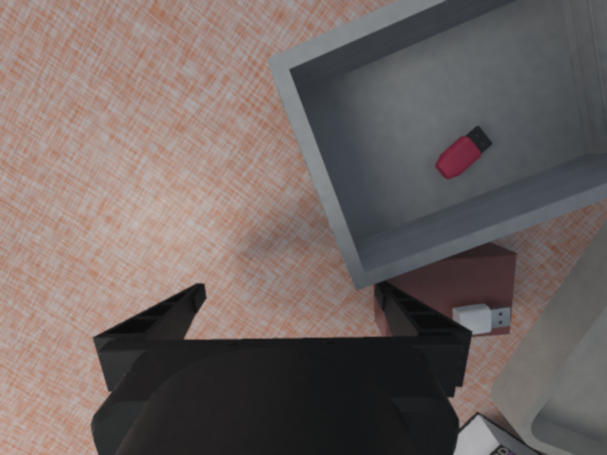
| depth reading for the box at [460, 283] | 16.3 centimetres. |
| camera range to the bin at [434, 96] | 16.4 centimetres. |
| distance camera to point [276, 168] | 17.5 centimetres. |
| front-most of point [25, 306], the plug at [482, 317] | The plug at [482, 317]. |
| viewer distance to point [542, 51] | 15.9 centimetres. |
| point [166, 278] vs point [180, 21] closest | Point [180, 21]. |
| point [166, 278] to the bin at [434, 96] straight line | 20.5 centimetres. |
